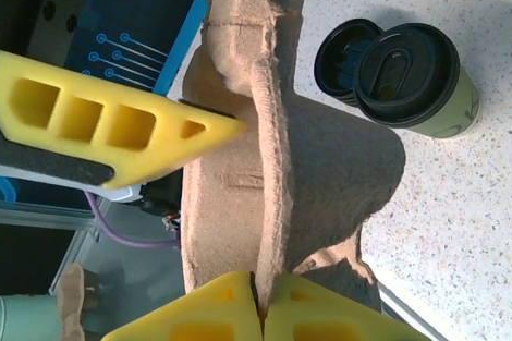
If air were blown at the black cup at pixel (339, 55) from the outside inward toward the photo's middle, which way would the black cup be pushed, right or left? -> left
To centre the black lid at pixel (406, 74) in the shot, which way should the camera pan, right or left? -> right
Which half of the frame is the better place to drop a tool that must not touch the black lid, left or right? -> left
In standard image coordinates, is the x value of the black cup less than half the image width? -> no
